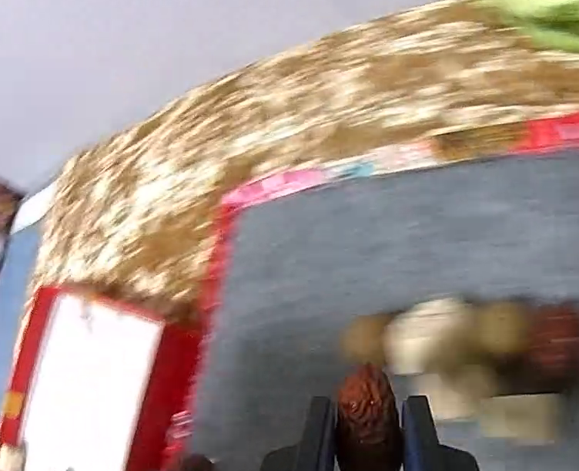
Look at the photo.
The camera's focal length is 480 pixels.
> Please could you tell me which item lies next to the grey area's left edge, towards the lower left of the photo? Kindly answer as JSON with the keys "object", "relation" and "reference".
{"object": "white panel with a red border", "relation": "next to", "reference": "grey area"}
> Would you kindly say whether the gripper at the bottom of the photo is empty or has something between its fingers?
The gripper has a wrinkled, reddish-brown object between its fingers.
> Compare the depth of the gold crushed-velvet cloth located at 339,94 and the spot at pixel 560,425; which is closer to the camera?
the spot at pixel 560,425
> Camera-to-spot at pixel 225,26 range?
13.3 inches
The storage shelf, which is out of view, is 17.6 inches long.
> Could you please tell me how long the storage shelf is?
17.6 inches
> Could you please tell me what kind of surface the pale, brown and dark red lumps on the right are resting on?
A grey surface with a colourful border
